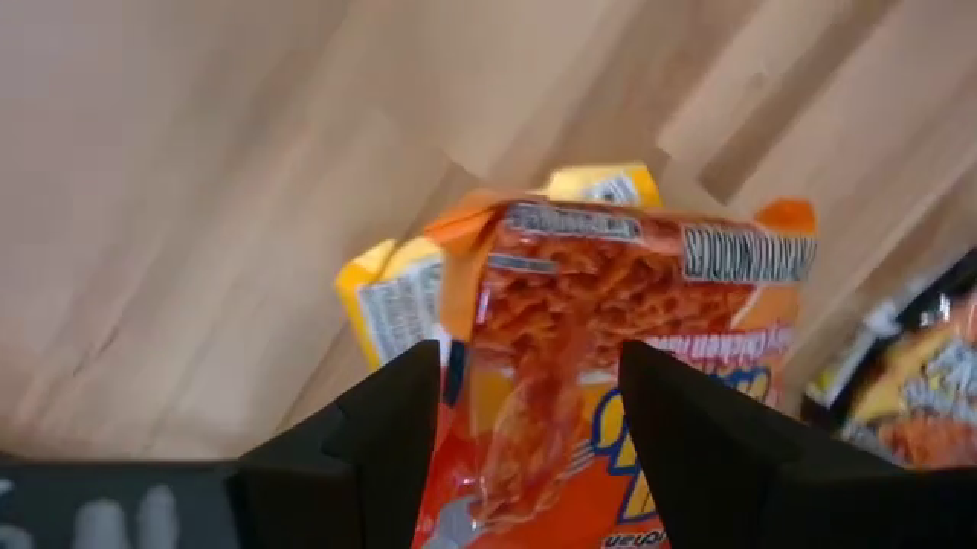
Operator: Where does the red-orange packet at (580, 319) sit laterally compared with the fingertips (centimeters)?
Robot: Right: 1.1 centimeters
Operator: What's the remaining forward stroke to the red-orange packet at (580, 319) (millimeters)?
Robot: 9 millimeters
